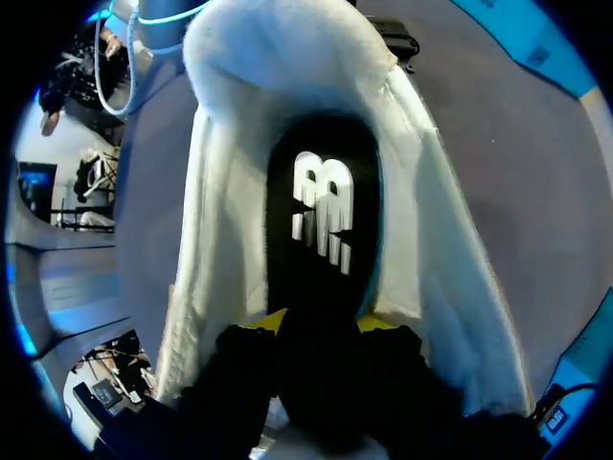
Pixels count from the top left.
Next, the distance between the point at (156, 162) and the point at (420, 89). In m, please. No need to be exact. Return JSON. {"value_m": 0.28}
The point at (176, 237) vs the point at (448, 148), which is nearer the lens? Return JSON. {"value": "point at (448, 148)"}
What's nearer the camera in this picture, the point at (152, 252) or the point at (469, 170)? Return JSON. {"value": "point at (469, 170)"}
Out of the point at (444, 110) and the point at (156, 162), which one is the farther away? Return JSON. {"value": "point at (156, 162)"}
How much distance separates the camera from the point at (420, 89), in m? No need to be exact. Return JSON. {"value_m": 0.12}
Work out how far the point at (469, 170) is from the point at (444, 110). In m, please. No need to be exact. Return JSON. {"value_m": 0.05}
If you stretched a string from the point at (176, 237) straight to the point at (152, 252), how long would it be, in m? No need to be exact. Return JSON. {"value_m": 0.05}
